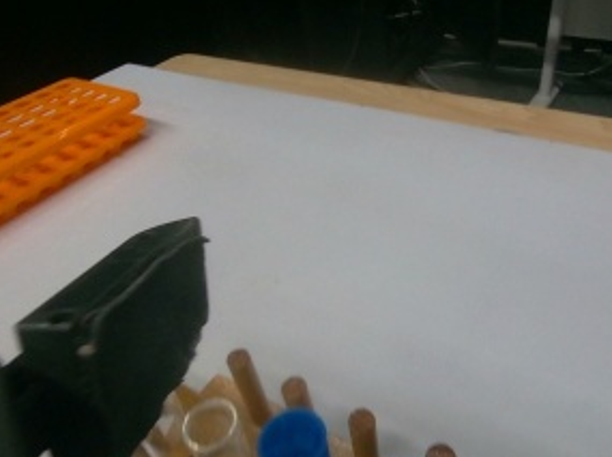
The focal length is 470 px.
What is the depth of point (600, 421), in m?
0.23
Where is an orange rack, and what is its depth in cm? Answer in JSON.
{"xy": [1, 159], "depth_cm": 39.1}
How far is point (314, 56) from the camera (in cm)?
166.9
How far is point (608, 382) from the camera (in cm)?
24.3
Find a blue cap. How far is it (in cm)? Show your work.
Pixel: (295, 436)
Edge pixels: (258, 439), (325, 439)
Size in the image = 325 − 258 = 67 px
Real size ≈ 1.6 cm
Distance from the camera = focal length × real size ÷ size in the image = 470 × 1.6 ÷ 67 = 11.2 cm
